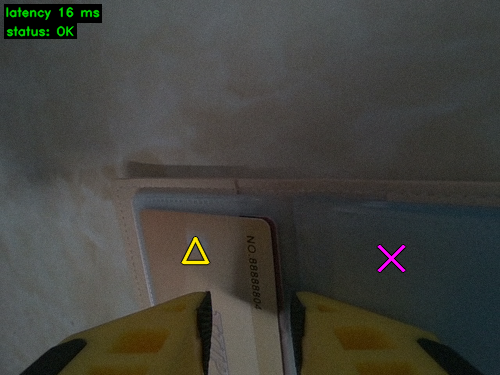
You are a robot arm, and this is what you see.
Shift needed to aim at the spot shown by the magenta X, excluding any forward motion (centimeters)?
Right 3.5 centimetres, then up 2.3 centimetres
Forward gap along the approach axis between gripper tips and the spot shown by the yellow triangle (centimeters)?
~1.9 centimetres
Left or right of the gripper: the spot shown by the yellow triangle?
Left
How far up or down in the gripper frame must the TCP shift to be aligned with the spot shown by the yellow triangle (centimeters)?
Up 0.7 centimetres
